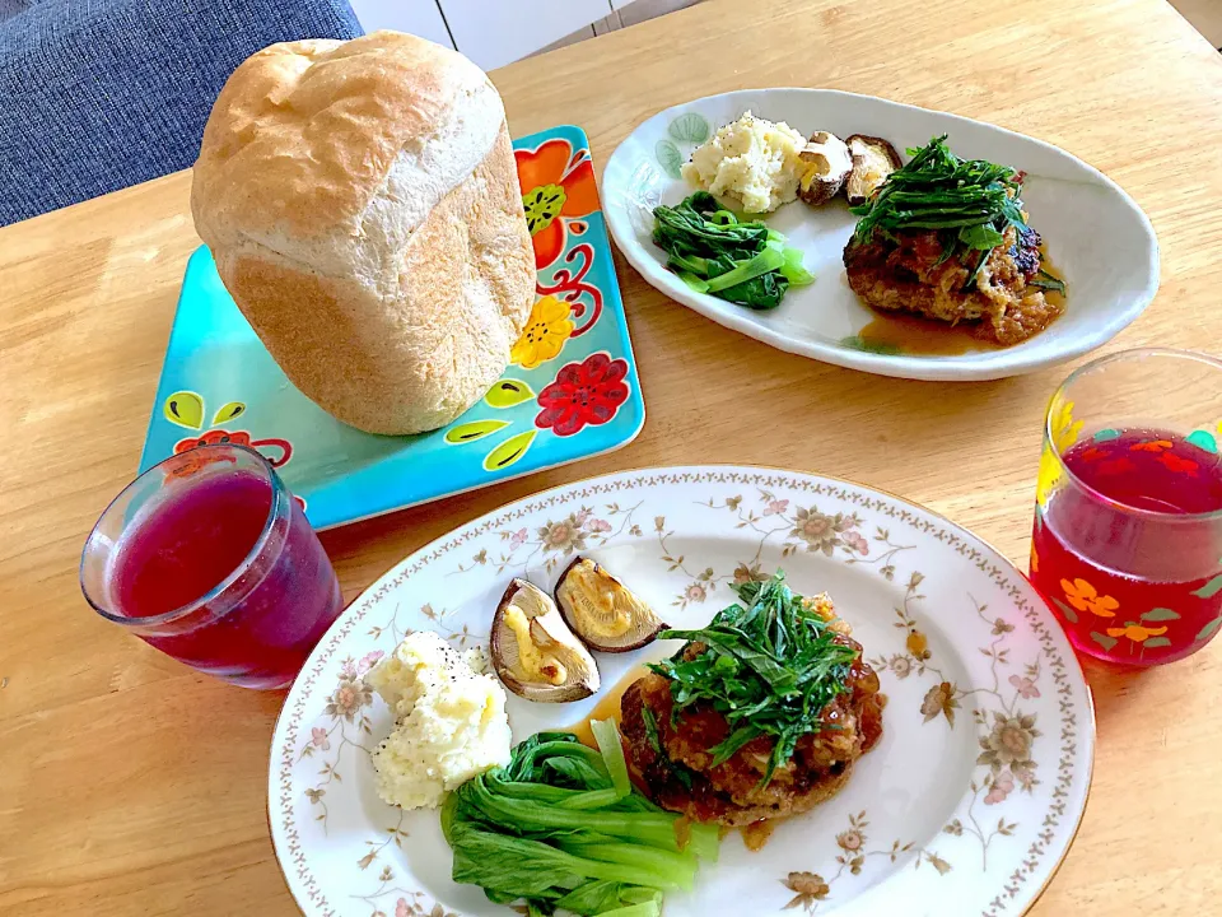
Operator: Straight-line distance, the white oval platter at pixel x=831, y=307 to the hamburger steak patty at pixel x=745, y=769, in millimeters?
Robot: 238 mm
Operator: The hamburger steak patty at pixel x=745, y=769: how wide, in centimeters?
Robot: 8.2 cm
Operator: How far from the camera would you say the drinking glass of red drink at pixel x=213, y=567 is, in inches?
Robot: 19.8 in
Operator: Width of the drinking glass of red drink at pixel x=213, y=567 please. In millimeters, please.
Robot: 78 mm
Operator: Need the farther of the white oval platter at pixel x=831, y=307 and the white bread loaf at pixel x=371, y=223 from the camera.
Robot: the white oval platter
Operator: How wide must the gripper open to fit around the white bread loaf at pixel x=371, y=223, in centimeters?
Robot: 12.6 cm
